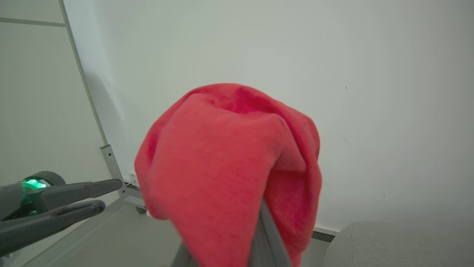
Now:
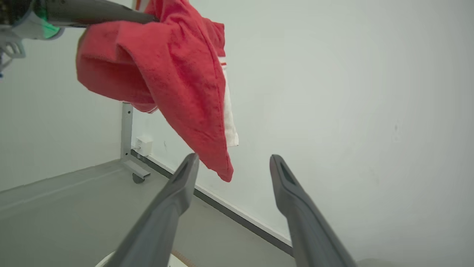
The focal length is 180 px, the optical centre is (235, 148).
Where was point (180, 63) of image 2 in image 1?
moved
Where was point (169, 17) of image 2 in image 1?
moved
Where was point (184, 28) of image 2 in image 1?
moved
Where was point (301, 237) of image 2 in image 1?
on the gripper
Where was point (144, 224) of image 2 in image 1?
on the gripper
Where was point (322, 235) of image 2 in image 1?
on the gripper
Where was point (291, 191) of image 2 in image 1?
on the gripper
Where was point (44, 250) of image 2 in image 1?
out of view
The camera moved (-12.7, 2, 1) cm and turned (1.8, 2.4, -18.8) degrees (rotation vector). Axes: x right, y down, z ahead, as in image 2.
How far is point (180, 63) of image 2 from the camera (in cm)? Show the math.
Same point in image 1: it moved, so can't triangulate
Estimated depth ≈ 13.1 cm
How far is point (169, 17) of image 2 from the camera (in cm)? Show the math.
Same point in image 1: it moved, so can't triangulate
Estimated depth ≈ 13.3 cm
